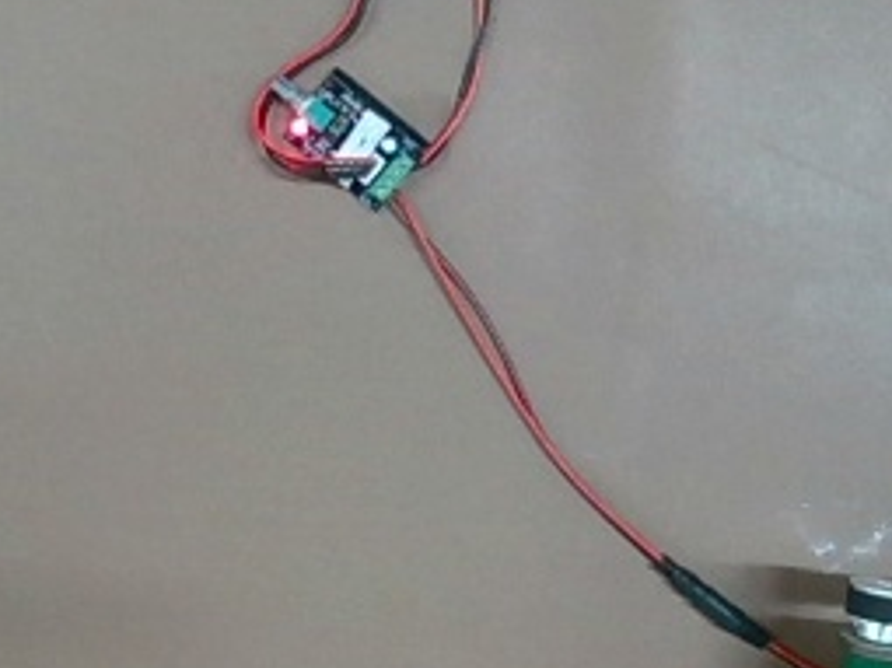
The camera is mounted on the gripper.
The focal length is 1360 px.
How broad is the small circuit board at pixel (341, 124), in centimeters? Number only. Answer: 3.5
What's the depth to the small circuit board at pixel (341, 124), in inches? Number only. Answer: 21.2
